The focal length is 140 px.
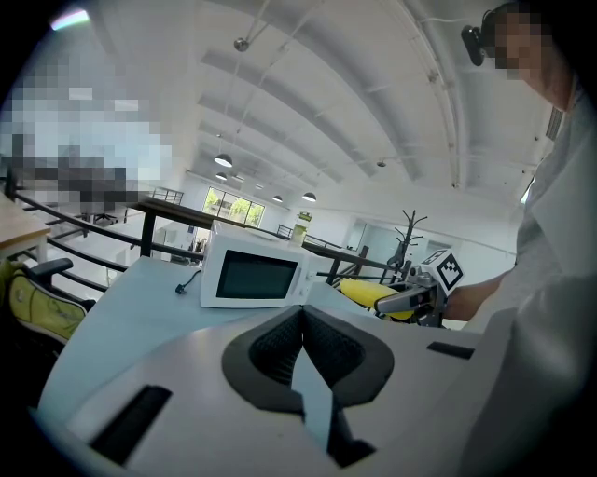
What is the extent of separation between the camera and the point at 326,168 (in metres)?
4.79

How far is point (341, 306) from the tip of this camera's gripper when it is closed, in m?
0.77

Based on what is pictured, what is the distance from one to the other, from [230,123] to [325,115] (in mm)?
2837

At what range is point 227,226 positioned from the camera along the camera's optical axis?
0.54 metres

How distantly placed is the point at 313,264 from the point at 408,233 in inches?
54.68

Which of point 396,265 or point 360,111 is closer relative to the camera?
point 396,265

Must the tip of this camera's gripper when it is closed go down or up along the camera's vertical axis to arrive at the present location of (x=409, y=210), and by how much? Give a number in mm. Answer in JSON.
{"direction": "up", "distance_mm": 849}

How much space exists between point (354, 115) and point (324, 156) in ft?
6.79

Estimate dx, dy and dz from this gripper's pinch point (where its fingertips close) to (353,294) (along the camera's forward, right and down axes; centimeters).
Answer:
(14.0, 9.4, 5.8)

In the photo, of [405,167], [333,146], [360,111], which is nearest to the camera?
[360,111]

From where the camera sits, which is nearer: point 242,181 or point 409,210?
point 409,210

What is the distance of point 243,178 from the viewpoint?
6002 mm

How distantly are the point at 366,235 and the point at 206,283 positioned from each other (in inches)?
220.60

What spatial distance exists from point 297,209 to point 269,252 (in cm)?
620.5

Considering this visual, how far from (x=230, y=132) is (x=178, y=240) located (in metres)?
5.55

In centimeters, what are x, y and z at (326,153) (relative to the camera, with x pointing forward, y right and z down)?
(410.4, 83.3, -271.0)

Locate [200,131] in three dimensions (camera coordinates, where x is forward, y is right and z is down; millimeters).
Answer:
(3565, -3444, -3646)

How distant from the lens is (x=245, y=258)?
423mm

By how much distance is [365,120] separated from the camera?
2.34 m

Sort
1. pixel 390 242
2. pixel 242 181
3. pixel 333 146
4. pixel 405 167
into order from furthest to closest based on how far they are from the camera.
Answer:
pixel 242 181 > pixel 390 242 > pixel 333 146 > pixel 405 167

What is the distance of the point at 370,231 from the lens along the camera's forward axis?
5.10 meters

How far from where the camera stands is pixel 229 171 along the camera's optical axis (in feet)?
18.92

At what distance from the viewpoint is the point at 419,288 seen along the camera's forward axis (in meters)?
0.20

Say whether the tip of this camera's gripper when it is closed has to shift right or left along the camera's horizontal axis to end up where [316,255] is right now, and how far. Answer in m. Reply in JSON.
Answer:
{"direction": "right", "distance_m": 0.064}

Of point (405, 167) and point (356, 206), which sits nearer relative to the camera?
point (405, 167)

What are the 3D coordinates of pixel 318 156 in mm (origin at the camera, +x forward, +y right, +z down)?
(4473, 638, -2788)

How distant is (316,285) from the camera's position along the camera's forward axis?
970mm
